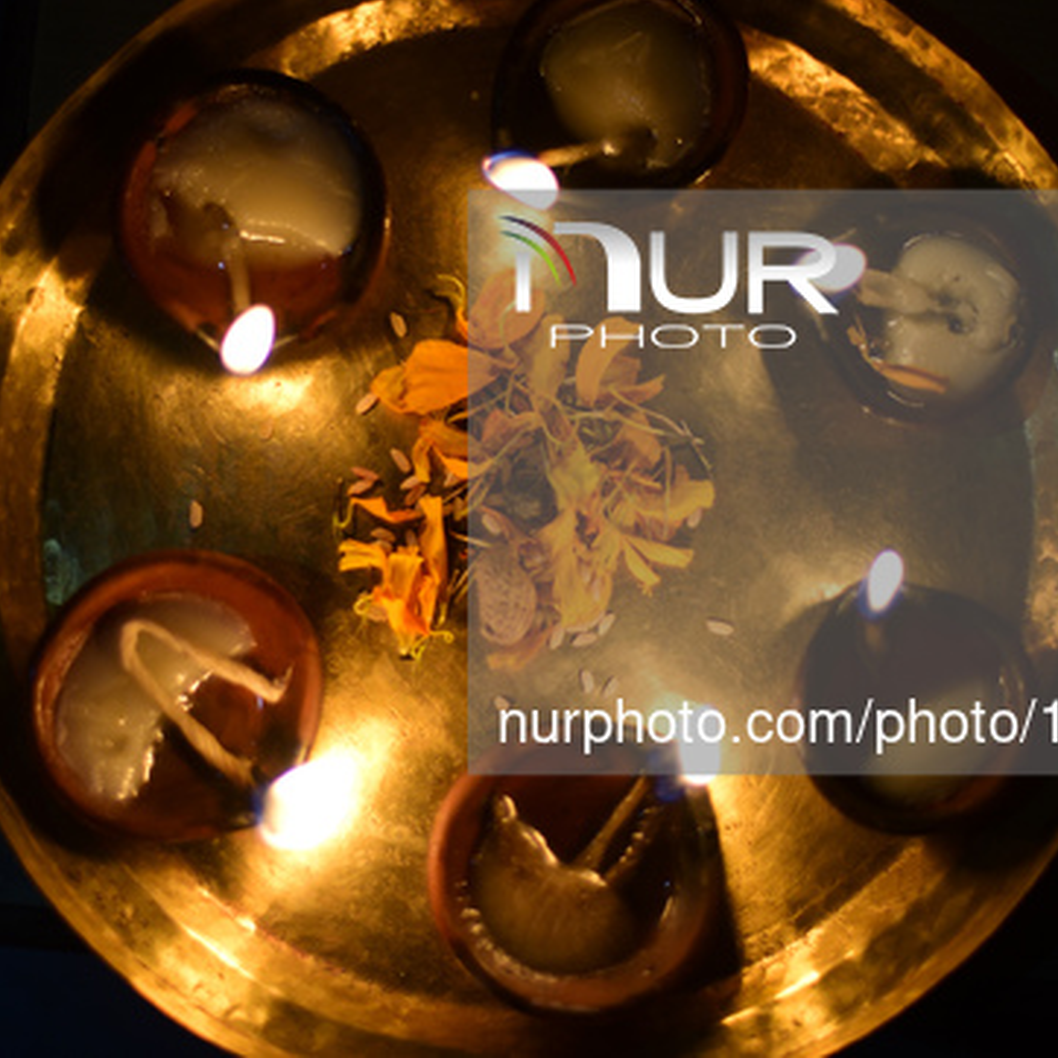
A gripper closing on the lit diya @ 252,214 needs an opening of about 5.7 cm.
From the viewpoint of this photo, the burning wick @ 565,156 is 30.1 cm away.
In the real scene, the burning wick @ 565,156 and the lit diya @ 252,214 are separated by 6.9 cm, point to point.
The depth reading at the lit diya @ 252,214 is 30.0 cm.
